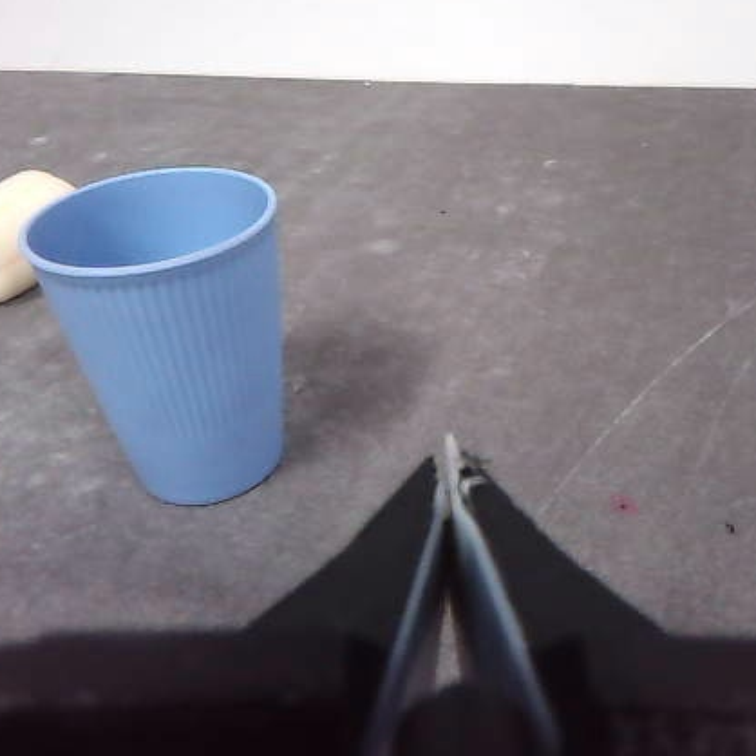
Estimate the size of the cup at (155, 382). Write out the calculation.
Actual size ≈ 12.1 cm
Endpoints: (146, 170), (160, 497)
Apparent size = √((160 − 146)² + (497 − 170)²) = 327 px
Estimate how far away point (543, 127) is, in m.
0.64
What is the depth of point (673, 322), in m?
0.39
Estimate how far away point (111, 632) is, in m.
0.26
